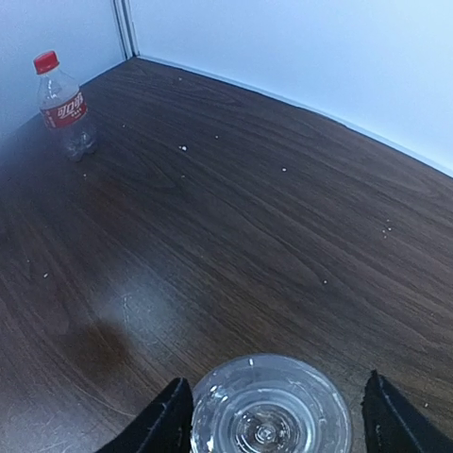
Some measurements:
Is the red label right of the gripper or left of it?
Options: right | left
left
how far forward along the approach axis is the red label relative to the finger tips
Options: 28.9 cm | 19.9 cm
28.9 cm
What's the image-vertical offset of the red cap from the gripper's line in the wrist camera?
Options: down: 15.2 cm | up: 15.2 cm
up: 15.2 cm
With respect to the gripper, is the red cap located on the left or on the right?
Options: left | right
left
